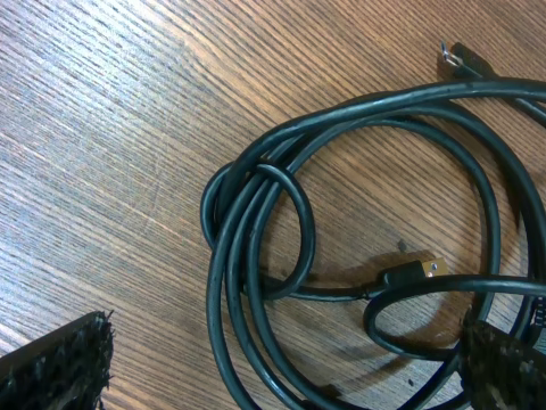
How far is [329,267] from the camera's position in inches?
6.34

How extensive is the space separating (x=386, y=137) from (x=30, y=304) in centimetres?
16.0

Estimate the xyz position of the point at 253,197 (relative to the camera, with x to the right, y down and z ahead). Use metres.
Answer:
(-0.007, -0.003, 0.140)

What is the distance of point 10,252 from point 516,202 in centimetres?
21.9

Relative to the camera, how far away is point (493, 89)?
0.405ft

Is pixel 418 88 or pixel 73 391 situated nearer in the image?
pixel 73 391

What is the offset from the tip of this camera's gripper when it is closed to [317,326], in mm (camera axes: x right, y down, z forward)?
(16, 20, 68)

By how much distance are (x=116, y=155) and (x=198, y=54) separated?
5.1 centimetres

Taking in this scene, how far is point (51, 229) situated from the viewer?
14.6 centimetres

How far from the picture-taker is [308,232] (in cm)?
14.2

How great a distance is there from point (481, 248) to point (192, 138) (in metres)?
0.141

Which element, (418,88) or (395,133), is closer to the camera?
(418,88)

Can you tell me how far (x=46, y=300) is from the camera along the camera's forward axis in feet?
0.488

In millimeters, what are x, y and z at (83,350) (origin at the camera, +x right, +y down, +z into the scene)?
(-43, 33, 85)

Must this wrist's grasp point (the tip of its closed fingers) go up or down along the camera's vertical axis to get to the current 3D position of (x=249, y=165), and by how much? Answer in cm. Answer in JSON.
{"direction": "up", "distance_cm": 4.8}

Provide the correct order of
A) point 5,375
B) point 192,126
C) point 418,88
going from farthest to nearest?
point 192,126 → point 418,88 → point 5,375

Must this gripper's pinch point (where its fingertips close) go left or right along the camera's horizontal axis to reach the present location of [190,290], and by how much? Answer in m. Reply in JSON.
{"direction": "left", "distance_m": 0.038}

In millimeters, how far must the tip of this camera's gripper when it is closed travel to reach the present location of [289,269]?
64

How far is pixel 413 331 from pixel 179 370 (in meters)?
0.107

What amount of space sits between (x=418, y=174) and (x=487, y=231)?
4.4 centimetres

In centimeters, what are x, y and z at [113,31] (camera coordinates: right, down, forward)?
(-6.0, -6.6, 14.2)

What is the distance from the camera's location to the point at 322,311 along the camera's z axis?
0.534 feet

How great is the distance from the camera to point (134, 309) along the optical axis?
0.502 feet

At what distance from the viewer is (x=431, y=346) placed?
0.560 ft

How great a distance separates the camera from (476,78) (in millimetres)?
155

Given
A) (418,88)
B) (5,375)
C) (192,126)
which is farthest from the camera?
(192,126)

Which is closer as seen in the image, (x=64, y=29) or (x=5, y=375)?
(x=5, y=375)
